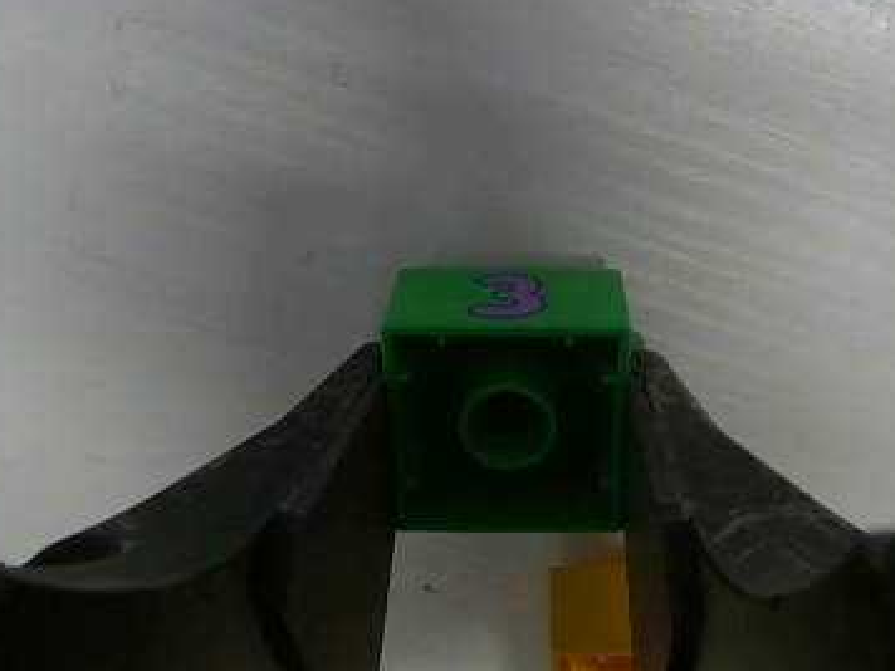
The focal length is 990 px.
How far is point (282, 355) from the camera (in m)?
0.150
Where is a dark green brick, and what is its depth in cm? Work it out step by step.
Pixel: (504, 358)
Endpoints: (507, 270), (507, 529)
Span in the image = 529 - 270 = 259 px
True span: about 3.6 cm
Depth = focal length * true span / span in the image = 990 * 3.6 / 259 = 13.8 cm
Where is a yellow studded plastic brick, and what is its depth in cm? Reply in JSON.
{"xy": [594, 667], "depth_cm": 14.9}
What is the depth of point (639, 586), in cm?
11.4
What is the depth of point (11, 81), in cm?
13.4
